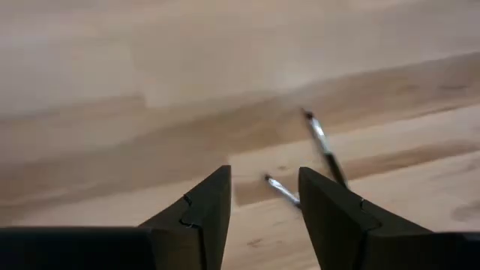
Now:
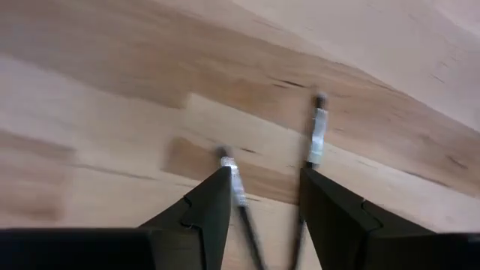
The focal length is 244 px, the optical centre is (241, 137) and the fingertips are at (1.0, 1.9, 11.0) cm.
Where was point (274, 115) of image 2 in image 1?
[286, 139]
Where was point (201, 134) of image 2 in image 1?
[249, 174]
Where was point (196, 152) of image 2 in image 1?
[252, 185]
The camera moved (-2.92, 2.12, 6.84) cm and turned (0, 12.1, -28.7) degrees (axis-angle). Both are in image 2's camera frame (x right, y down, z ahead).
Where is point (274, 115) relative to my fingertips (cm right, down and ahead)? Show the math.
Same point in image 1: (286, 139)
Lens distortion: small
Corrected for the turn = (286, 139) rotated by (0, -12.1, 28.7) degrees = (230, 147)
Parallax in x = 230 - 274 = -44 px
Pixels from centre = 230 - 241 = -11 px
Depth = (focal length * move right - pixels from centre * move ahead) / parallax = (244 * (-2.92) - (-11) * 6.84) / (-44) = (-712.48 - (-75.24)) / (-44) = -637.24 / (-44) = 14.5 cm
Right of the camera = (x - centre x) * depth / focal length = (274 - 241) * 14.5 / 244 = 2.0 cm
Down from the camera = (y - centre y) * depth / focal length = (115 - 137) * 14.5 / 244 = -1.3 cm
From the fingertips = (right, down, depth) - fingertips = (2.0, -1.3, 14.5) - (1.0, 1.9, 11.0) = (1.0, -3.2, 3.5) cm
If I closed now, would that point be between the fingertips? no
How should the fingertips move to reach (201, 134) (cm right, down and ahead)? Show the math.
Same point in image 1: (249, 174)
Lens distortion: small
Corrected for the turn = (249, 174) rotated by (0, -12.1, 28.7) degrees = (180, 161)
Parallax in y = 161 - 134 = 27 px
Pixels from centre = 161 - 137 = 24 px
Depth = (focal length * move down - pixels from centre * move ahead) / parallax = (244 * 2.12 - 24 * 6.84) / 27 = (517.28 - 164.16) / 27 = 353.12 / 27 = 13.1 cm
Right of the camera = (x - centre x) * depth / focal length = (201 - 241) * 13.1 / 244 = -2.1 cm
Down from the camera = (y - centre y) * depth / focal length = (134 - 137) * 13.1 / 244 = -0.2 cm
From the fingertips = (right, down, depth) - fingertips = (-2.1, -0.2, 13.1) - (1.0, 1.9, 11.0) = (-3.1, -2.1, 2.1) cm
If I closed now, would that point be between the fingertips? no
